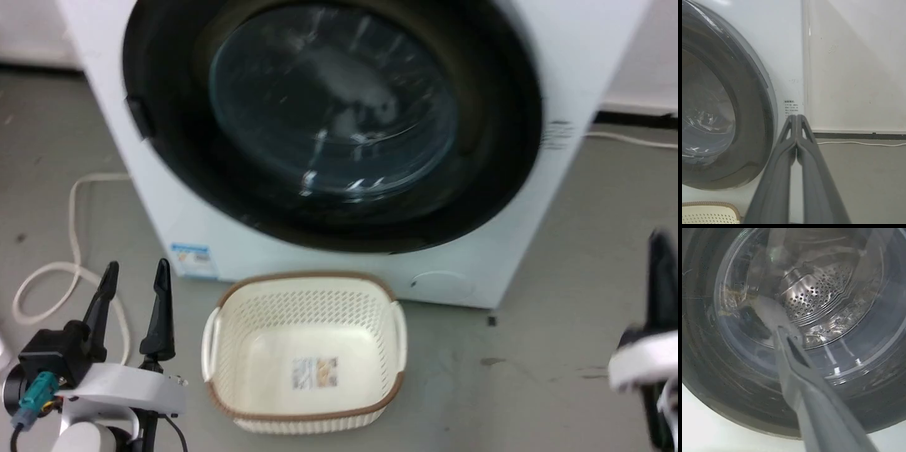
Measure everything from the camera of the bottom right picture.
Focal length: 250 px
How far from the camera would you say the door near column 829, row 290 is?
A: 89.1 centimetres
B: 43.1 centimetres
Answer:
B
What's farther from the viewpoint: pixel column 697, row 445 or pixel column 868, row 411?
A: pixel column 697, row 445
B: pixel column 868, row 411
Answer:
A
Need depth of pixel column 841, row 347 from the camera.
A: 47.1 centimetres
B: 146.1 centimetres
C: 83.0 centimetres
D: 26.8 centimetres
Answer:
A
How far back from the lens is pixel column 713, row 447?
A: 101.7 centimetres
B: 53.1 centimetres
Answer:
B
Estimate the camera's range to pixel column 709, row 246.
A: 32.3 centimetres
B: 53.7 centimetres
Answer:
A
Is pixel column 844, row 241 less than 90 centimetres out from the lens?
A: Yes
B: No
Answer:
A
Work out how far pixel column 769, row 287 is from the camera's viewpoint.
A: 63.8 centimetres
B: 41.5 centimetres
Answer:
B
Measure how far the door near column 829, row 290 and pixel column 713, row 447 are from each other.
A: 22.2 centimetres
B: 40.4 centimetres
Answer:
B
